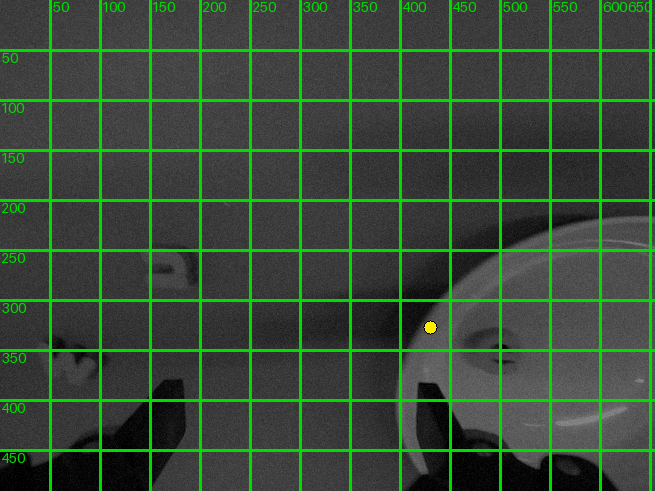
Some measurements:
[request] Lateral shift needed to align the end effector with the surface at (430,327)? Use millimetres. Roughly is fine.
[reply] right: 60
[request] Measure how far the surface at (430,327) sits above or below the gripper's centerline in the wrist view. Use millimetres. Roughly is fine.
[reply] up: 16
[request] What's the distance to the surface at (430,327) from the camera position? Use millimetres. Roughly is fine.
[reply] 195
